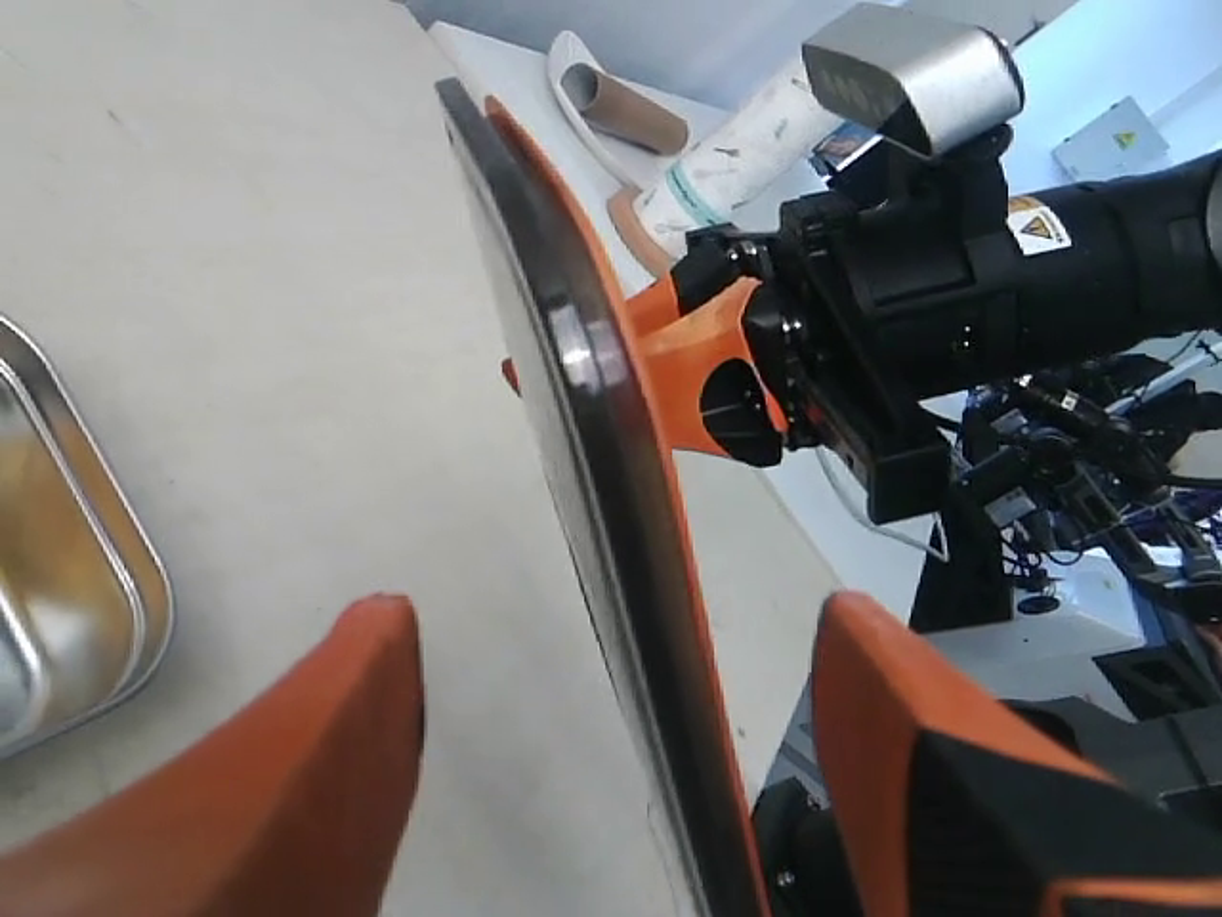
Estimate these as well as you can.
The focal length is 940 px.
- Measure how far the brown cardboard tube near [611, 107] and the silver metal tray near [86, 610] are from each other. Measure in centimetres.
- about 100.6 cm
